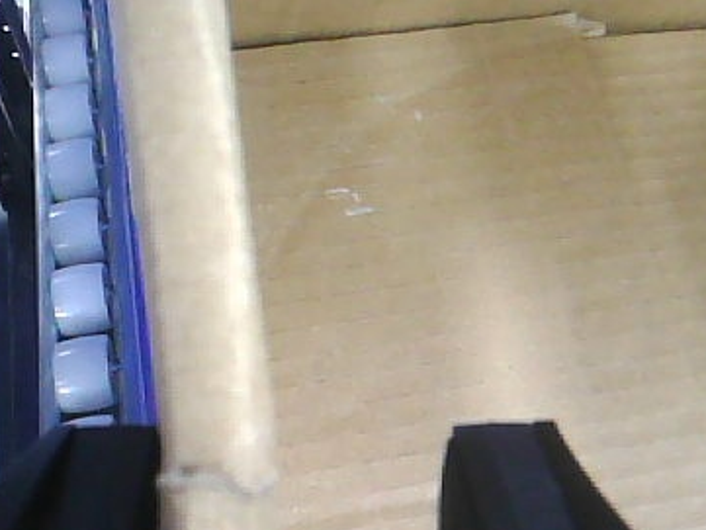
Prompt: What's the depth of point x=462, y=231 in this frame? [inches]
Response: 12.3

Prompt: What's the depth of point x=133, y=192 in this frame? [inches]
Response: 3.7

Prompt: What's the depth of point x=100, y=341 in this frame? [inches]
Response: 14.1

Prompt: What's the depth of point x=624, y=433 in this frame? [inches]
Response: 11.9

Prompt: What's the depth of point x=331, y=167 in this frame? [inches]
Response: 12.3

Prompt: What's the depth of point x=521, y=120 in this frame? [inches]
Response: 12.9

